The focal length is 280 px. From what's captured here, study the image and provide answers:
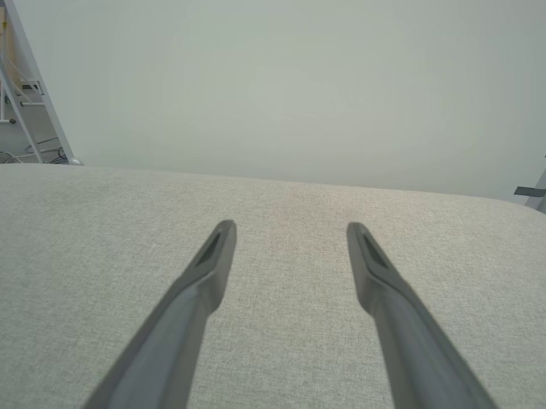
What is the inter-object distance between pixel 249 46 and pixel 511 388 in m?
0.606

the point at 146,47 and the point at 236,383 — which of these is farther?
the point at 146,47

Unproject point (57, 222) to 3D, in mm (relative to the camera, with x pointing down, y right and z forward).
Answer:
(22, -261, 341)

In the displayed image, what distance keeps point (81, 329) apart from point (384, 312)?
252 millimetres

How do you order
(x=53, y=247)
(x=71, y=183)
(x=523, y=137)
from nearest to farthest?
1. (x=53, y=247)
2. (x=71, y=183)
3. (x=523, y=137)

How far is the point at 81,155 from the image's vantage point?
0.789 metres

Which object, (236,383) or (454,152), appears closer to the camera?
(236,383)

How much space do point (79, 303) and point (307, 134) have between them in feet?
1.649

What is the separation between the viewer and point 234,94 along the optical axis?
23.55 inches

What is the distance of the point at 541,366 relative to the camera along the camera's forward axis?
20.2 centimetres

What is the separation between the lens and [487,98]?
50.2 cm

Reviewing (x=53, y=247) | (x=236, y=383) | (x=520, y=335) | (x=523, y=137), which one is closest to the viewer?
(x=236, y=383)

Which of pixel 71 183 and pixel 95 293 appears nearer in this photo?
pixel 95 293

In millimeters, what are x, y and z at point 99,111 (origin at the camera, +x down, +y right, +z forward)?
(-231, -431, 695)

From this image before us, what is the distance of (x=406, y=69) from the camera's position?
0.506 m

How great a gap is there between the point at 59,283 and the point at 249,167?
477mm

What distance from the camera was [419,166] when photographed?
0.598 meters

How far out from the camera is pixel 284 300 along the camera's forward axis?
25.0 cm

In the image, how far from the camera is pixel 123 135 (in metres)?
0.717

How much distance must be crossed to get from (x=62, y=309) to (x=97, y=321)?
37mm

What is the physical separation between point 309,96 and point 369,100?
0.395 ft

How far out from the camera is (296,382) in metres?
0.196

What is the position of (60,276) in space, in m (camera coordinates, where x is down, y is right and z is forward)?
(0.070, -0.206, 0.271)
